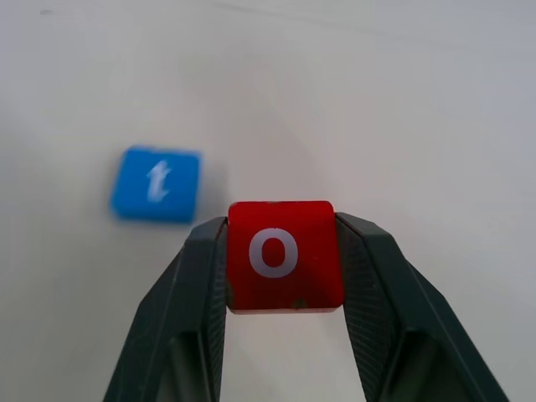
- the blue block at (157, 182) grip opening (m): 0.033
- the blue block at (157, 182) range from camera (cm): 13.7
